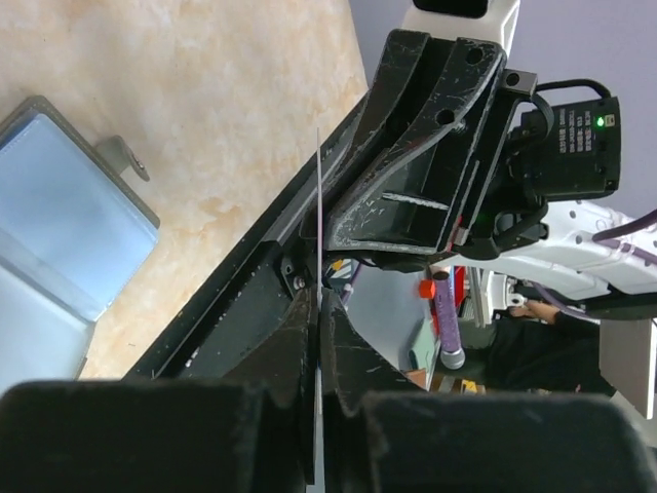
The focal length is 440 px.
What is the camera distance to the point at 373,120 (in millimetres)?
203

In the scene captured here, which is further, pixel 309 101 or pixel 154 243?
pixel 309 101

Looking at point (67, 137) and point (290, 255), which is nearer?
point (67, 137)

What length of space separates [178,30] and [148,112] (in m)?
0.072

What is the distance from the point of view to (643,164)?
617mm

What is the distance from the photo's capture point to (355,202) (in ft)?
0.562

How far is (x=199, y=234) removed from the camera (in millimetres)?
337

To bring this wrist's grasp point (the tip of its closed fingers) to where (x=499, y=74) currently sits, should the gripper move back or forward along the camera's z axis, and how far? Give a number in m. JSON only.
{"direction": "forward", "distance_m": 0.057}

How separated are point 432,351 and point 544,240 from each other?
596mm

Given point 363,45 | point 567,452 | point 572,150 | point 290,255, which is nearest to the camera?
point 567,452

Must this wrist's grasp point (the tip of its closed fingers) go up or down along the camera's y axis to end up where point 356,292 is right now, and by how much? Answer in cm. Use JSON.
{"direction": "down", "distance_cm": 4.2}

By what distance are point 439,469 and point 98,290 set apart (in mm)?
257

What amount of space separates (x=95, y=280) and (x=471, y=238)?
0.261m

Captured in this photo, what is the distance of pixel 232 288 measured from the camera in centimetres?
37.8

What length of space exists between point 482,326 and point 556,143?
4.039 ft

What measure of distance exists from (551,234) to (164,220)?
30.8 centimetres

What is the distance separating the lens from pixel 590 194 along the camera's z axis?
0.878ft

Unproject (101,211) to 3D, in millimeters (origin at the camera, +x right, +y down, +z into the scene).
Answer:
(-127, -20, 244)

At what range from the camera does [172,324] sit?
316 mm

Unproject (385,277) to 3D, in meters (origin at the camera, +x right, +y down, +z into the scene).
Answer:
(0.088, 0.049, 0.697)

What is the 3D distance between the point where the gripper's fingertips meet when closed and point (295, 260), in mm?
296

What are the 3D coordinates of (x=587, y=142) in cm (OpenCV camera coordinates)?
(15.0, -6.1, 25.9)

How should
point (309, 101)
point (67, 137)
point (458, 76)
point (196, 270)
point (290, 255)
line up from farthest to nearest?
point (309, 101) > point (290, 255) > point (196, 270) > point (67, 137) > point (458, 76)

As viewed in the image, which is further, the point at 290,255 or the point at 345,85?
the point at 345,85

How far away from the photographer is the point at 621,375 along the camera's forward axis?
922 millimetres

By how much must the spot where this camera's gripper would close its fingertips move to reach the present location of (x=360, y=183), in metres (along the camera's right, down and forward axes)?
(0.016, -0.044, 0.027)

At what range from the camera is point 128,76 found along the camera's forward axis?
27.8 centimetres
